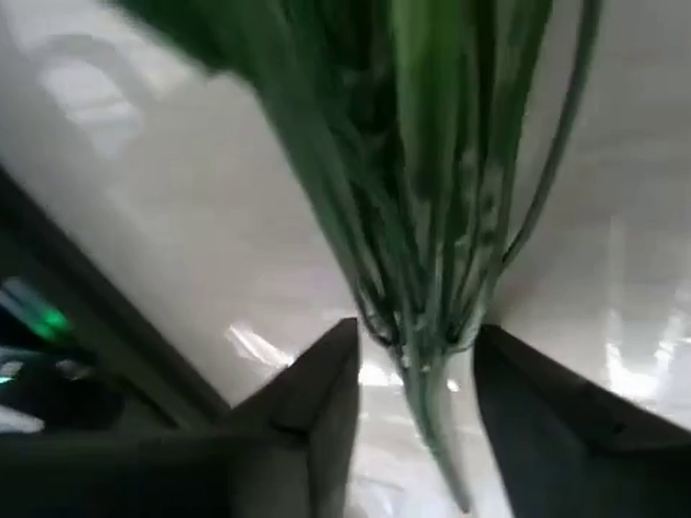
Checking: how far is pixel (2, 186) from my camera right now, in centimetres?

Approx. 12.2 centimetres

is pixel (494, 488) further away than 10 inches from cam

No

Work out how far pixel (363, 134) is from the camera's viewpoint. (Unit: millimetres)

Approx. 69 millimetres

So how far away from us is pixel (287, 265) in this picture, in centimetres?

Approx. 10.3 centimetres

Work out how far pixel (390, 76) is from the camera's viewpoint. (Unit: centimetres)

Approx. 6.2 centimetres

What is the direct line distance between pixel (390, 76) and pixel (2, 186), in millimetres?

Approx. 111 millimetres

